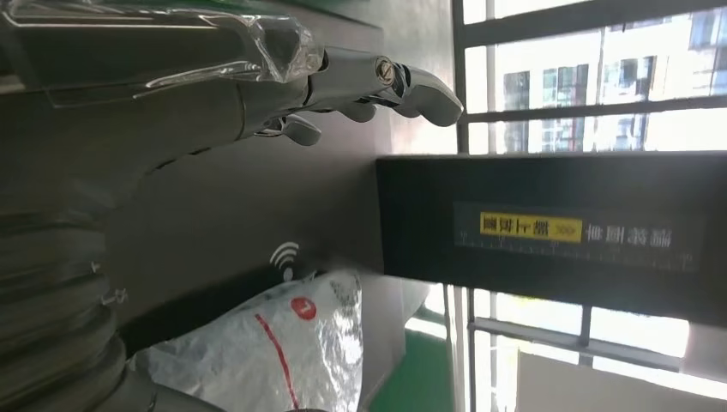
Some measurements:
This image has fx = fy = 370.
Q: Can you tell how far point (351,266) is from the camera?
A: 77.9 centimetres B: 150.5 centimetres C: 40.3 centimetres D: 290.6 centimetres
A: C
Q: Tell me how far into the scene point (697,241) sits, measured from the camera.
A: 29.2 centimetres B: 41.8 centimetres
A: A
Q: the depth at point (593,166)?
A: 119.7 centimetres B: 31.7 centimetres C: 61.6 centimetres
A: B
